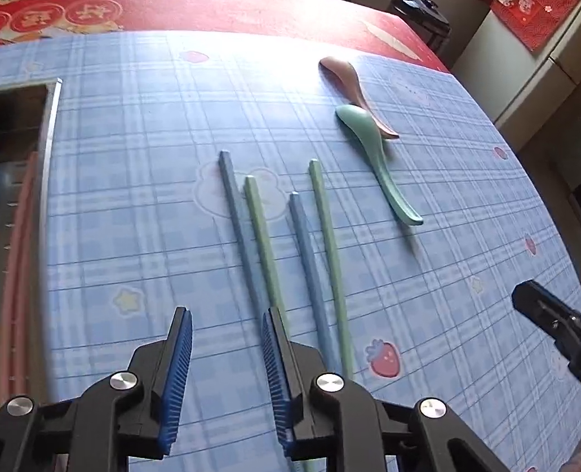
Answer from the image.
The depth of pixel 439,129 minus the depth of pixel 25,141 comes out to 21.1 cm.
Measured from the camera, the closer of pixel 208,93 and pixel 406,337 is pixel 406,337.
The photo places pixel 351,337 at a depth of 21.4 cm.
In this image, the depth of pixel 137,150 is roughly 22.3 cm.
From the lens, pixel 233,469 is about 15.0 cm away.
Measured in 3D, the distance from pixel 137,150 to pixel 351,337 is 19.4 cm.
Measured point to point, pixel 439,129 and pixel 25,141 are 44.1 cm apart.
